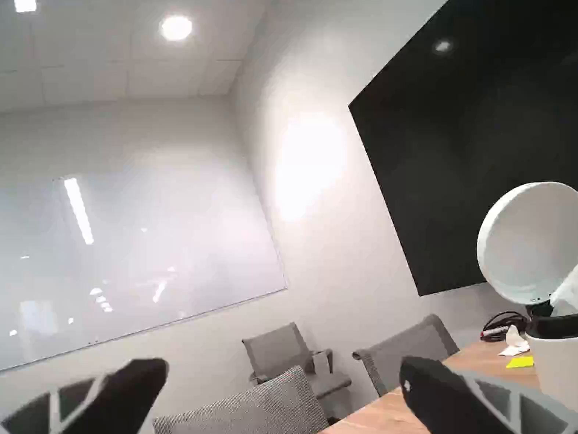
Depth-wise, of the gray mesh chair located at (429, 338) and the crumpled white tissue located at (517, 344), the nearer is the crumpled white tissue.
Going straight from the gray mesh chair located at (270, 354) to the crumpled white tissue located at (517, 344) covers 176.6 centimetres.
